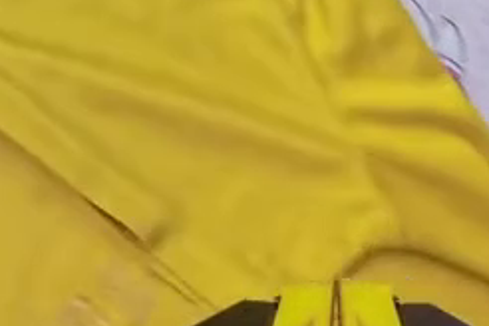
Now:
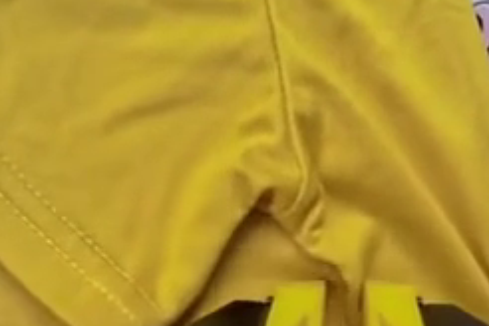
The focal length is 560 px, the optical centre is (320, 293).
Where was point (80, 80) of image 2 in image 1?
[164, 256]
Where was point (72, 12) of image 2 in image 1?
[138, 214]
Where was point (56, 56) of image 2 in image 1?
[142, 248]
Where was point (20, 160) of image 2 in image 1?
[151, 322]
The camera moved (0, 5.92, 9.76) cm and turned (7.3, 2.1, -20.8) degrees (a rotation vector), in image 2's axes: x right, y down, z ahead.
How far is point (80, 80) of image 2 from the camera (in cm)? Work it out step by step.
In image 1: (164, 256)
Lens distortion: too large to triangulate
Depth by eye ≈ 17.2 cm
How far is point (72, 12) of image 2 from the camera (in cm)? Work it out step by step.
In image 1: (138, 214)
Lens distortion: too large to triangulate
Depth by eye ≈ 16.7 cm
